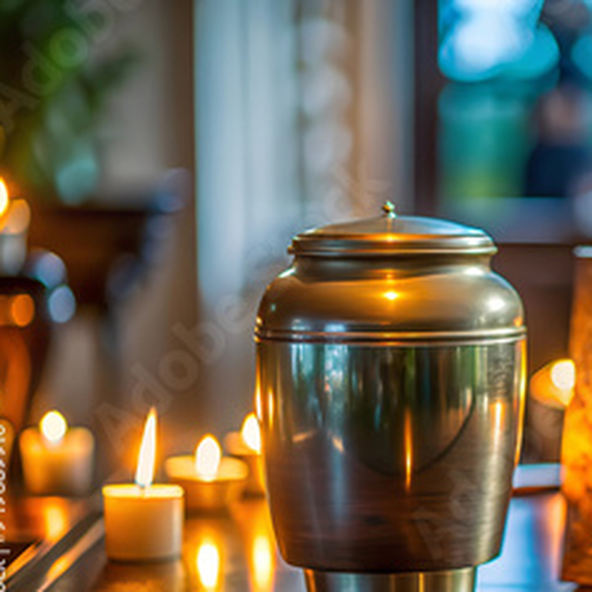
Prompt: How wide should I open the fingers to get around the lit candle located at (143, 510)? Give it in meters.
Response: 0.05 m

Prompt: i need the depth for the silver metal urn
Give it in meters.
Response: 1.34 m

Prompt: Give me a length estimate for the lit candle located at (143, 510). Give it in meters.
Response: 0.10 m

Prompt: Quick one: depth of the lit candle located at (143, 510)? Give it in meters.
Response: 1.52 m

